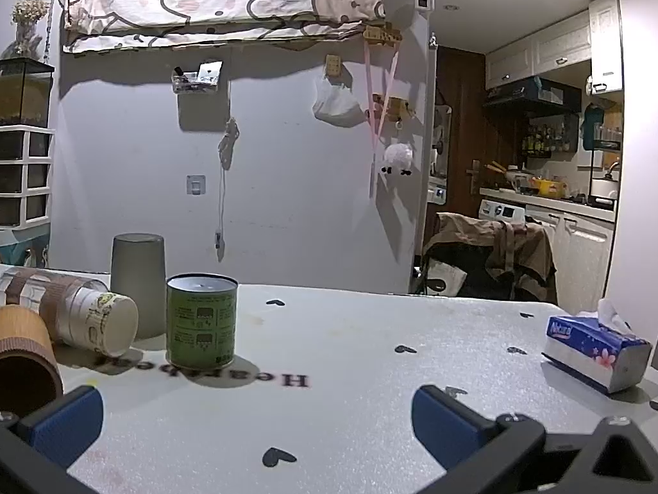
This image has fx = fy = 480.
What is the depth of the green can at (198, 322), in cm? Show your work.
True size ≈ 7.1 cm
Edge pixels: (166, 322), (236, 323)
Size in the image = √((236 - 166)² + (323 - 322)²) = 70 px
Depth = focal length × true size / size in the image = 480 × 7.1 / 70 = 48.7 cm
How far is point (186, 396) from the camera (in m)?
0.42
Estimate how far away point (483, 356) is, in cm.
53.8
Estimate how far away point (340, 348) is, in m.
0.56
